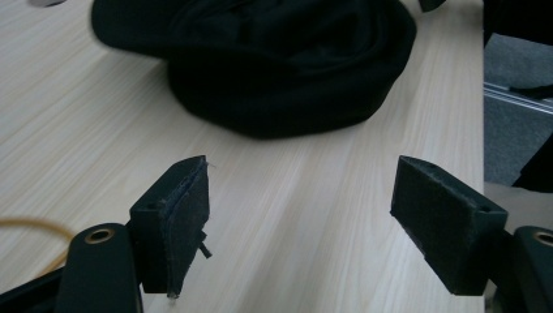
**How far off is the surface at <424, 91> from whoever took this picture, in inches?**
Roughly 11 inches.

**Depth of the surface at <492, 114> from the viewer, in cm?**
That's 106 centimeters.

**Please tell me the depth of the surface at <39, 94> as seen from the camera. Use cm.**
Its depth is about 26 centimeters.

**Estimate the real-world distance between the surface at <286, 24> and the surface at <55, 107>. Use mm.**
My estimate is 218 millimeters.

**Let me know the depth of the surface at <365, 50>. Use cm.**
I'd estimate 23 centimeters.

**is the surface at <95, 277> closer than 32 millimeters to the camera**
no

